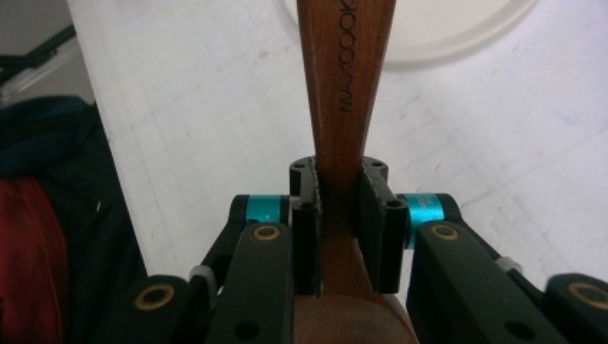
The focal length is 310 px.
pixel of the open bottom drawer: no open bottom drawer in this image
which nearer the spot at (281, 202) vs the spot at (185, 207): the spot at (281, 202)
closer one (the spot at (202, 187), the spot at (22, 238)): the spot at (202, 187)
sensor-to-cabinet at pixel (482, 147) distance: cabinet not visible
